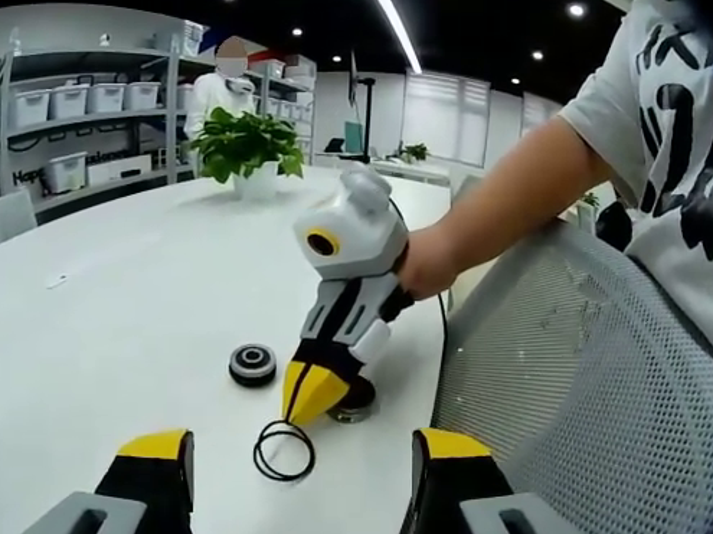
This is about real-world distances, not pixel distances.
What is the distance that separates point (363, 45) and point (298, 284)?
18.342ft

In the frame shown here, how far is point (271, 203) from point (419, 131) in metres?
5.112

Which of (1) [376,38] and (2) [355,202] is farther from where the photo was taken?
(1) [376,38]

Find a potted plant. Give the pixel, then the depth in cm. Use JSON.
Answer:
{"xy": [248, 146], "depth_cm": 80.3}

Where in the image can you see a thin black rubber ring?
(284, 452)

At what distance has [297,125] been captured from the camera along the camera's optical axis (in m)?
4.271

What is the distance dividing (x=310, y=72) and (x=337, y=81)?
41.74 inches

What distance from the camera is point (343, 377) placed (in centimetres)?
20.1

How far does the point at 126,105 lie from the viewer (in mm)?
1575

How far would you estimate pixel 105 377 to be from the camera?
200 millimetres

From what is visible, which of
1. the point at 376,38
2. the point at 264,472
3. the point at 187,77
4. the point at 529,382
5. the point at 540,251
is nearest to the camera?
the point at 264,472

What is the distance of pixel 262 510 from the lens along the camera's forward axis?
0.456ft

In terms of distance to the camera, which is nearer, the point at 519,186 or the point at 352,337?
the point at 352,337

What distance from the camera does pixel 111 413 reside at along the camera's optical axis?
16.8 cm

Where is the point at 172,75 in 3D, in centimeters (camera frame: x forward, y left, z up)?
(181.7, 143.2, 165.3)

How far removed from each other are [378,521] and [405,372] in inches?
6.20

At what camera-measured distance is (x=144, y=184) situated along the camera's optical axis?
7.557 ft

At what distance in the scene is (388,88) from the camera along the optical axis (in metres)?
5.116

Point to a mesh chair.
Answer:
[582, 419]

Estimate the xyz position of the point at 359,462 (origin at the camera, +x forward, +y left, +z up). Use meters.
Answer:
(0.187, -0.006, -0.140)
